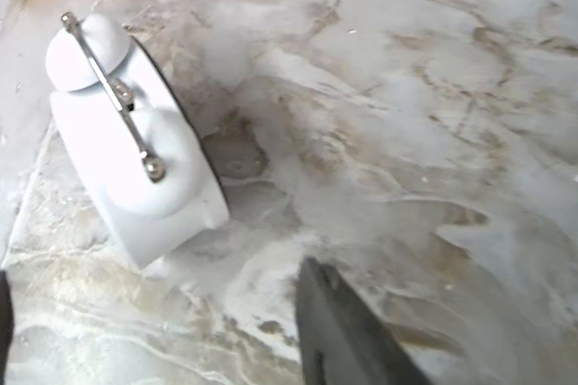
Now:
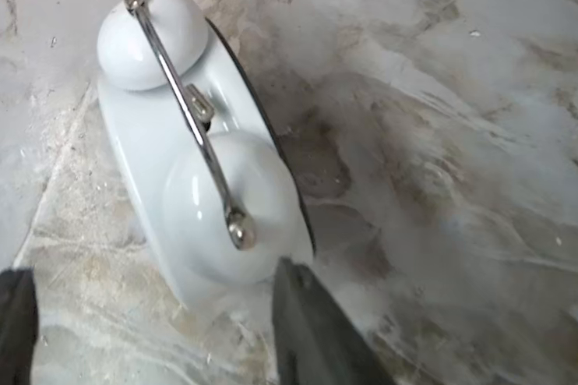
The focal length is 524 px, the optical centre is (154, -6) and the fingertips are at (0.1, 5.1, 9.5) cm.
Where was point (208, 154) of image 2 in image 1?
[129, 124]
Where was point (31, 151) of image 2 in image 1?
[4, 182]
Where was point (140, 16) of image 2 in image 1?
[74, 33]
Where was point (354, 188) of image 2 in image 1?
[270, 166]
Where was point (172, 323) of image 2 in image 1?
[133, 303]
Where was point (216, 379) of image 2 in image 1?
[172, 342]
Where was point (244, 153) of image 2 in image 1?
[155, 117]
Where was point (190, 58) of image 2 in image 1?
[116, 61]
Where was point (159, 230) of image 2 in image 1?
[113, 217]
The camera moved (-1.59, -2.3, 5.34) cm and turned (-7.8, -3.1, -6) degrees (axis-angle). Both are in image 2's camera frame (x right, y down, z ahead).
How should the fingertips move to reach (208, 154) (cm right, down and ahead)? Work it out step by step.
Same point in image 1: (129, 124)
Lens distortion: small
Corrected for the turn = (129, 124) rotated by (7.8, 3.1, 6) degrees = (148, 49)
Parallax in y = 49 - 154 = -105 px
Pixels from centre = 49 - (-6) = 55 px
Depth = (focal length * move down - pixels from centre * move ahead) / parallax = (524 * (-2.3) - 55 * 5.34) / (-105) = (-1205.2 - 293.7) / (-105) = -1498.9 / (-105) = 14.3 cm
Right of the camera ~ 1.5 cm
Down from the camera ~ 4.1 cm
From the fingertips = (right, down, depth) - fingertips = (1.5, 4.1, 14.3) - (0.1, 5.1, 9.5) = (1.4, -1.0, 4.8) cm
If I closed now, would that point be between the fingertips? no
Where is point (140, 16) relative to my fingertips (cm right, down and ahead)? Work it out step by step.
Same point in image 1: (74, 33)
Lens distortion: small
Corrected for the turn = (74, 33) rotated by (7.8, 3.1, 6) degrees = (103, -45)
Parallax in y = -45 - 16 = -61 px
Pixels from centre = -45 - (-6) = -39 px
Depth = (focal length * move down - pixels from centre * move ahead) / parallax = (524 * (-2.3) - (-39) * 5.34) / (-61) = (-1205.2 - (-208.26)) / (-61) = -996.94 / (-61) = 16.3 cm
Right of the camera = (x - centre x) * depth / focal length = (140 - 154) * 16.3 / 524 = -0.4 cm
Down from the camera = (y - centre y) * depth / focal length = (16 - (-6)) * 16.3 / 524 = 0.7 cm
From the fingertips = (right, down, depth) - fingertips = (-0.4, 0.7, 16.3) - (0.1, 5.1, 9.5) = (-0.5, -4.4, 6.8) cm
If I closed now, would that point be between the fingertips? no
